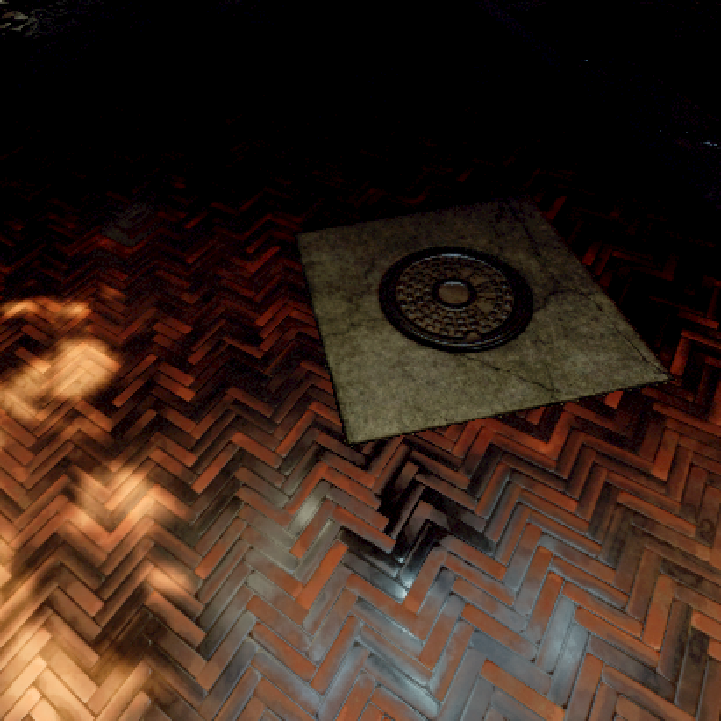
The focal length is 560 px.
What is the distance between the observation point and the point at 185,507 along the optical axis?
10.4 ft

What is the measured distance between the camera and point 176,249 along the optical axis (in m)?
4.54

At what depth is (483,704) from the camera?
2.66m

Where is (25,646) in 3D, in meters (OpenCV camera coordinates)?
(-1.63, 1.36, 2.75)

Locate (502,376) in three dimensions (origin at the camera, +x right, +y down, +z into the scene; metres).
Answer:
(0.88, 0.08, 3.72)

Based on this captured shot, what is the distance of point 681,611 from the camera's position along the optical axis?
290cm

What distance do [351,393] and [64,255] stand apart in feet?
9.35

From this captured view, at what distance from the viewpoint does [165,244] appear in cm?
458

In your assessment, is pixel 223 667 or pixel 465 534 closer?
pixel 223 667

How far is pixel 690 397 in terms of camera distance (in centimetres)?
363

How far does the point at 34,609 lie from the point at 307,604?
1.38 meters

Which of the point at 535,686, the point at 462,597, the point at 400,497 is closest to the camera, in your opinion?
the point at 535,686

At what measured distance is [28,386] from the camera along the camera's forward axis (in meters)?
3.68

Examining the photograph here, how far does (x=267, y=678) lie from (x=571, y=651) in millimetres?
1371

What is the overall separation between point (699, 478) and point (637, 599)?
31.9 inches

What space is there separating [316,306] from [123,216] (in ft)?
7.14

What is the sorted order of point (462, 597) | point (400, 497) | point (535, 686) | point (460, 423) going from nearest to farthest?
1. point (535, 686)
2. point (462, 597)
3. point (400, 497)
4. point (460, 423)

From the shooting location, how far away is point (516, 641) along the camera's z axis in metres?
2.81

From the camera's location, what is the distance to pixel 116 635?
2.78 m

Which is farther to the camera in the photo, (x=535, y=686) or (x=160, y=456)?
(x=160, y=456)

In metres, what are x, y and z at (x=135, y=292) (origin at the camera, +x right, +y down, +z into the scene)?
(-1.78, -0.55, 4.23)

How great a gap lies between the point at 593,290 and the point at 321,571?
107 inches

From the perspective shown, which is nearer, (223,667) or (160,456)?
(223,667)
